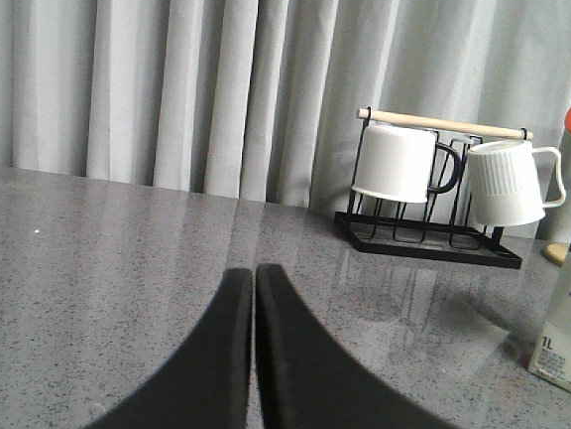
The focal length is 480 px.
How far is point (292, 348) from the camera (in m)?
0.08
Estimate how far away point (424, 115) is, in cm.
77.1
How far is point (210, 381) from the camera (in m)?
0.07
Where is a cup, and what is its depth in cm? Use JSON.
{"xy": [505, 182], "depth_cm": 61.1}
